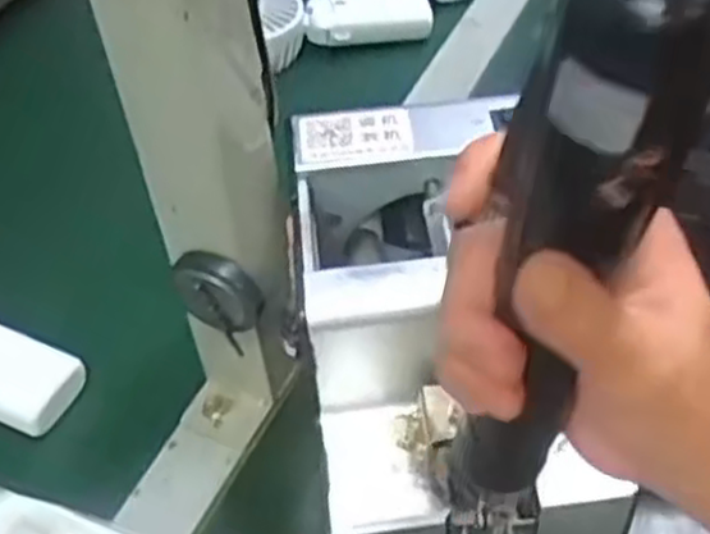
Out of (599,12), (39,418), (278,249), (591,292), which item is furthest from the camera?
(39,418)

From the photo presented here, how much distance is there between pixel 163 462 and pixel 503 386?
0.859 feet

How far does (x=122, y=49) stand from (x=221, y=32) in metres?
0.04

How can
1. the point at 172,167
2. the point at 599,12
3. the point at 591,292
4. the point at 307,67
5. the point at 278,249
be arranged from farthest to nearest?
the point at 307,67
the point at 278,249
the point at 172,167
the point at 591,292
the point at 599,12

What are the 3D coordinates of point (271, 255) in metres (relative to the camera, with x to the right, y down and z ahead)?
(-0.038, -0.005, 0.452)

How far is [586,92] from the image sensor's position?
214mm

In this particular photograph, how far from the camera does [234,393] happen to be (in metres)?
0.53

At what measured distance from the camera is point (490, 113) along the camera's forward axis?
17.34 inches

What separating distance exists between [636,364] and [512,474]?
14.1 cm

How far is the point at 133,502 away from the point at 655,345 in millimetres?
304

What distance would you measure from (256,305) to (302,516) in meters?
0.12

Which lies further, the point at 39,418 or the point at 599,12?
the point at 39,418

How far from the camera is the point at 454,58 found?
698mm

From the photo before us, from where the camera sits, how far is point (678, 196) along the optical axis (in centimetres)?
50.7

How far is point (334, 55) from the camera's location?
0.73 meters

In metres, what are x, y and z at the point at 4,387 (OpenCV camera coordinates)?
(-0.182, 0.062, 0.526)

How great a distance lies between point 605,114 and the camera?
0.21m

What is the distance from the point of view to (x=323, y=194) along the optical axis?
443 millimetres

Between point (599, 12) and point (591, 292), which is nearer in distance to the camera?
point (599, 12)

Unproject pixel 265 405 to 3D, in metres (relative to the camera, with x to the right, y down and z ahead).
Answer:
(-0.046, 0.072, 0.514)

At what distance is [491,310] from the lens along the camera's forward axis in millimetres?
288

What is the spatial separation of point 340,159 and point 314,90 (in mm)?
332

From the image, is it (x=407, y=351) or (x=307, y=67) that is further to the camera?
(x=307, y=67)
